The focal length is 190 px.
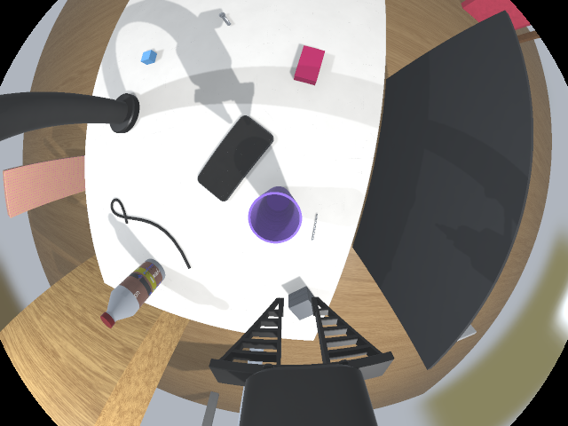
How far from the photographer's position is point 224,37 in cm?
25.0

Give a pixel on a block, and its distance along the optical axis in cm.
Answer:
(301, 303), 35.4 cm

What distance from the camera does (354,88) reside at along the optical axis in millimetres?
281

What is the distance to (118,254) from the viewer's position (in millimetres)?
387

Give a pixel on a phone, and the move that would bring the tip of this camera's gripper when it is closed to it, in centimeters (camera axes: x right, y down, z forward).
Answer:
(234, 157), offset (-9.4, -16.1, 17.5)

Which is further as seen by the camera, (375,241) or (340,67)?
(375,241)

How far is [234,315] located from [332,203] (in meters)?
0.354

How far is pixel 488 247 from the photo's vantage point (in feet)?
0.892

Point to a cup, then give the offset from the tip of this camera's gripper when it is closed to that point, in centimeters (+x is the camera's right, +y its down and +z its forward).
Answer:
(275,216), offset (-2.4, -6.1, 18.3)

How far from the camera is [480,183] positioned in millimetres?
316

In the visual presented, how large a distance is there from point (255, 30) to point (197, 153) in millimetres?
268

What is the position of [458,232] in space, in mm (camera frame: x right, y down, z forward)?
(492, 56, 387)

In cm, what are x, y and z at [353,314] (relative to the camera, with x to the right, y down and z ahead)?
(56.2, 81.9, 134.3)

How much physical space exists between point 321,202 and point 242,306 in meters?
0.301

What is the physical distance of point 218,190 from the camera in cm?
32.9

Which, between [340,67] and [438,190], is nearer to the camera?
[340,67]

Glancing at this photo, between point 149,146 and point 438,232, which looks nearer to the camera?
point 149,146

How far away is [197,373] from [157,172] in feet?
9.012

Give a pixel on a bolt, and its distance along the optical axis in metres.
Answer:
(224, 19), 0.227 metres

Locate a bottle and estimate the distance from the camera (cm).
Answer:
(133,292), 27.8 cm

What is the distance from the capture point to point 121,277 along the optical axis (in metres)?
0.411

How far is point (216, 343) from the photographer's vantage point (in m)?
1.481
